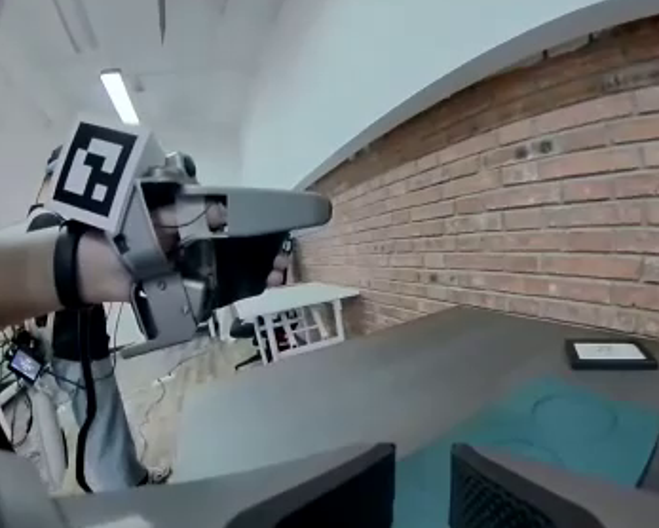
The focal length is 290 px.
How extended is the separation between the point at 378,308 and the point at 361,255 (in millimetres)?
282

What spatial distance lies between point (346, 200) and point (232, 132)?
3.515m

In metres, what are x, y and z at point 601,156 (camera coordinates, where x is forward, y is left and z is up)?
(0.395, -0.521, 0.246)

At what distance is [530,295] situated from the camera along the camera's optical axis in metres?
0.588

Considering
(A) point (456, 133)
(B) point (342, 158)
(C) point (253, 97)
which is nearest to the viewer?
(A) point (456, 133)

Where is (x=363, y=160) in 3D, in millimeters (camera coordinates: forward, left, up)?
(1306, -141, 479)

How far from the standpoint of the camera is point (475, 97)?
684 millimetres

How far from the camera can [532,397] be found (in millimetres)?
208

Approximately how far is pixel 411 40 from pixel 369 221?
757 millimetres

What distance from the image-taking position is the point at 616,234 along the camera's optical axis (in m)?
0.379

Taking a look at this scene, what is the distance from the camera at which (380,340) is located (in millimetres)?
650

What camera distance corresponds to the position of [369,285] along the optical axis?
139.7cm

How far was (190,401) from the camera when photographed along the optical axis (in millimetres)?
504

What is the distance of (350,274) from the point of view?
5.222 feet

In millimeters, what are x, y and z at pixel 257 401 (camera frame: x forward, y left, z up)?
(465, 132, -226)

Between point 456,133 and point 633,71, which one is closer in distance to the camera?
point 633,71

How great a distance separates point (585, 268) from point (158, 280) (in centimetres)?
69.9

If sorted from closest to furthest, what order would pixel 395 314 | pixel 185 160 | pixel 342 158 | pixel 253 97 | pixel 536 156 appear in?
pixel 185 160 → pixel 536 156 → pixel 395 314 → pixel 342 158 → pixel 253 97

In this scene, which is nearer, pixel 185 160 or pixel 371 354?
pixel 185 160

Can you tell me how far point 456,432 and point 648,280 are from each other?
0.519 meters

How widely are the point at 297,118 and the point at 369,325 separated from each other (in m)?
1.302

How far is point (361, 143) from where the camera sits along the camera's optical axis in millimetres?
1163

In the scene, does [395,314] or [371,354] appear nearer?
[371,354]
